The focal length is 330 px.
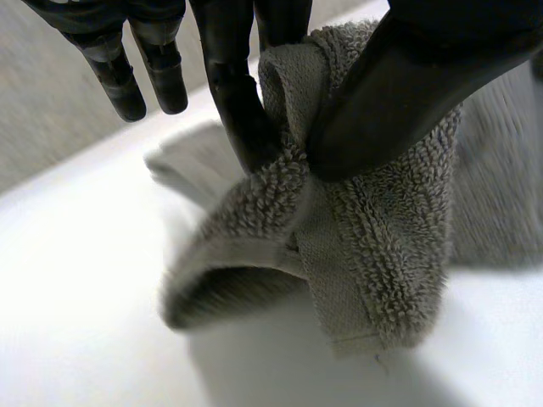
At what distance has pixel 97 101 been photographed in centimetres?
56.8

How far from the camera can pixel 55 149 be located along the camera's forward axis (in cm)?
56.9

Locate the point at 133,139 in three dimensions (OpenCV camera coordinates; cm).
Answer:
(-21.4, -10.3, 51.2)

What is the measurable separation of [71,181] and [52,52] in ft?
0.753

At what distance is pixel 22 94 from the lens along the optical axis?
1.708 feet

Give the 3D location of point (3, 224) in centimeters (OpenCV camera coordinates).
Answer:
(-30.9, 2.1, 37.9)

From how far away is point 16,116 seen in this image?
528 millimetres

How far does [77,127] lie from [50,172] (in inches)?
3.51

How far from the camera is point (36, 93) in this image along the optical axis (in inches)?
20.77

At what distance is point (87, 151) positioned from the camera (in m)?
0.568

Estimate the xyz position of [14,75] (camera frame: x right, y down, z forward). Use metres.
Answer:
(-0.396, -0.201, 0.508)

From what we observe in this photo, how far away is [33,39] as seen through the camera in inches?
19.73

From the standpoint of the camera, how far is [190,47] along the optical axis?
1.966ft

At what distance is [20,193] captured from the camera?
20.46 inches
